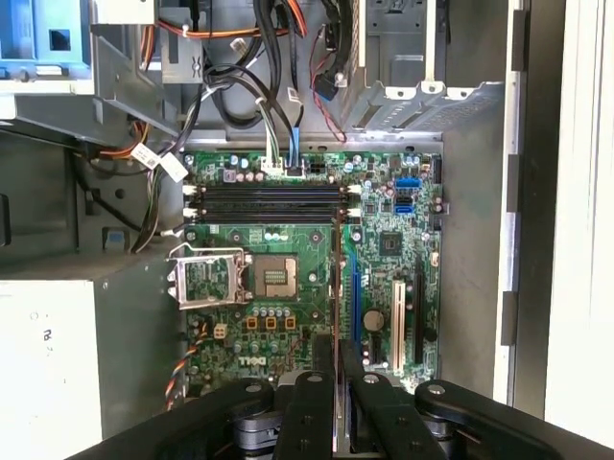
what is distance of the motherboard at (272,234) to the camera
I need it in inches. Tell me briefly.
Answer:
Around 14.1 inches.
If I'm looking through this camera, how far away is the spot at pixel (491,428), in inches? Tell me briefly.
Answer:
3.6 inches from the camera.
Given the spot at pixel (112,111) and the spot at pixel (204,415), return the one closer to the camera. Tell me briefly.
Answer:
It's the spot at pixel (204,415).
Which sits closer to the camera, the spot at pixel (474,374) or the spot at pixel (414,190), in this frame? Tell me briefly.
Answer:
the spot at pixel (474,374)
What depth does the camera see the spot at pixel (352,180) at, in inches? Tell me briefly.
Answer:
Looks like 14.0 inches.
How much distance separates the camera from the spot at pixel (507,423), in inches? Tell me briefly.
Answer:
The depth is 3.6 inches.
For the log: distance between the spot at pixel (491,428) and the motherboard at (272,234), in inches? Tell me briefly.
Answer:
Around 11.1 inches, point to point.
